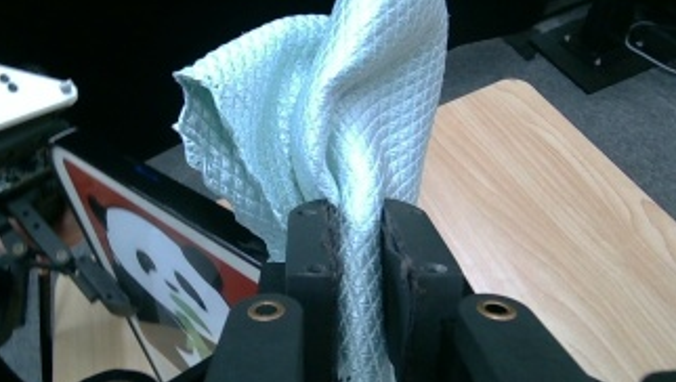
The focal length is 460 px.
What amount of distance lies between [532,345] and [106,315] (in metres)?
0.500

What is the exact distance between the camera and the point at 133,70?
105.3 cm

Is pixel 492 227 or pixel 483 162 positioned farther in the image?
pixel 483 162

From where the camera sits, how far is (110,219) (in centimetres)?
19.2

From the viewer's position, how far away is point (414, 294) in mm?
74

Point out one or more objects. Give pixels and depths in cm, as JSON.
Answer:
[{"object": "cloth", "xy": [345, 118], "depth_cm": 10.0}]

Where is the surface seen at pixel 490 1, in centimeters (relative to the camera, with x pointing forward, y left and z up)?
(124.3, -39.9, 50.0)

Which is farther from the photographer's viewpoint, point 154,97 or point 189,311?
point 154,97

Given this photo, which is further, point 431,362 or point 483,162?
point 483,162

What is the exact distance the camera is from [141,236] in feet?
0.585

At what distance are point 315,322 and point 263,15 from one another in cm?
110.4

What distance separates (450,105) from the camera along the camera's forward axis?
552 mm

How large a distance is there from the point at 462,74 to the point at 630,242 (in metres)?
1.189

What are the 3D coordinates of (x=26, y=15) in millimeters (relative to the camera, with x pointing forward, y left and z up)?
(904, 632, 356)

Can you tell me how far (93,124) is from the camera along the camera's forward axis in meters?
1.111

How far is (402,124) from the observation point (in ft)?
0.364

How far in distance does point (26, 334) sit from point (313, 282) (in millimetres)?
1444

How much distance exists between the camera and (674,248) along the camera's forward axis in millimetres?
398
